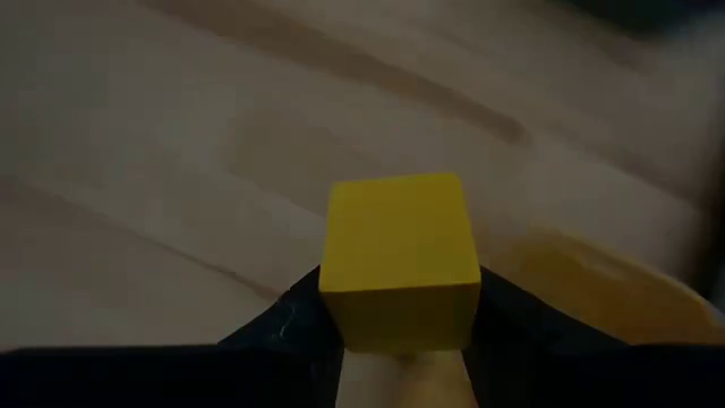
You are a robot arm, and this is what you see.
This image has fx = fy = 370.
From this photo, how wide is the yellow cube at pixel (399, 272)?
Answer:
I'd put it at 3.2 cm.
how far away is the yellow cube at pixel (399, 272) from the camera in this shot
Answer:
7.3 cm, roughly.
